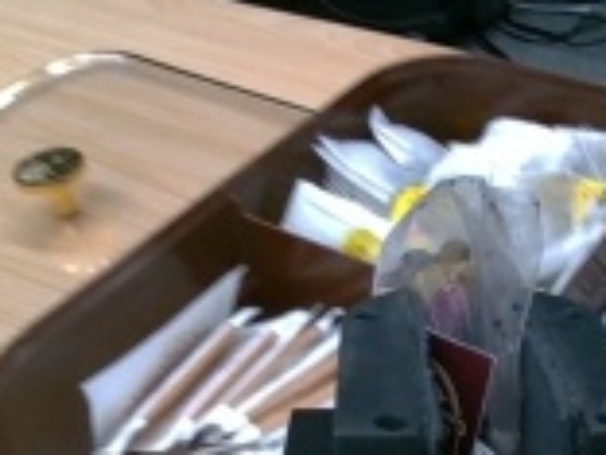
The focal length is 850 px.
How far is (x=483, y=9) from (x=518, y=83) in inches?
63.61

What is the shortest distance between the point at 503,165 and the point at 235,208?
4.04 inches

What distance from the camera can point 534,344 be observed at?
89 mm

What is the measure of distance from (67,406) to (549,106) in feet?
0.728

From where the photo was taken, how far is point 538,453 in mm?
83

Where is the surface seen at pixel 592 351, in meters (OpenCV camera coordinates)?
(0.030, 0.013, 0.085)

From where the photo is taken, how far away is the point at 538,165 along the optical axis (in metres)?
0.320

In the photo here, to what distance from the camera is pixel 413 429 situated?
7.2 cm

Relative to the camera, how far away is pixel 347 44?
1.741 ft

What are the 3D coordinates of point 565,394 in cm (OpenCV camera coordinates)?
(2.5, 1.6, 7.9)

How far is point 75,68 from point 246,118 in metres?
0.141

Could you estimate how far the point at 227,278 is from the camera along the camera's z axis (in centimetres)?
29.1

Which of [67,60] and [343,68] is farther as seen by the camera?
[67,60]

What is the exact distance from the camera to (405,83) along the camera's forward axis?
0.368 meters

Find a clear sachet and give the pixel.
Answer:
(464, 274)

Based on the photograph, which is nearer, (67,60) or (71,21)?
(67,60)

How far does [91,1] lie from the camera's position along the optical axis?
63.7 cm
